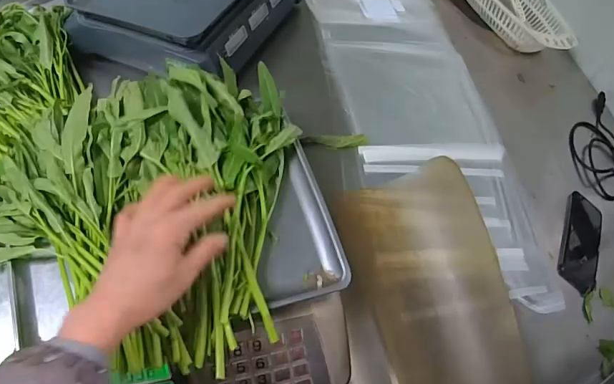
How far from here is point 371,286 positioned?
0.563 metres

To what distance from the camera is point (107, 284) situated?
0.280 meters

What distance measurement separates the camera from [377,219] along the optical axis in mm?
599

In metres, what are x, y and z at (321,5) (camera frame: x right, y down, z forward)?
(0.049, -0.355, 0.793)

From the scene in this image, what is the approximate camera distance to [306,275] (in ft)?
1.404

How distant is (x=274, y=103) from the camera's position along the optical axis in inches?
20.20

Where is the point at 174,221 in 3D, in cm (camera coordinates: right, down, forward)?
(-9.8, 2.1, 31.6)

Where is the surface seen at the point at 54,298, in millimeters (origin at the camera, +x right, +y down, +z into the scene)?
(-252, 103, 379)

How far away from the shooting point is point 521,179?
0.696 m

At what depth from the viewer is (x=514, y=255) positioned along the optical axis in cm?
60.9

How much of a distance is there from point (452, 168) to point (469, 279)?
142 mm

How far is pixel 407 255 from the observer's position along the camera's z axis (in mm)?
564

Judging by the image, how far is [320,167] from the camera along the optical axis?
25.26 inches
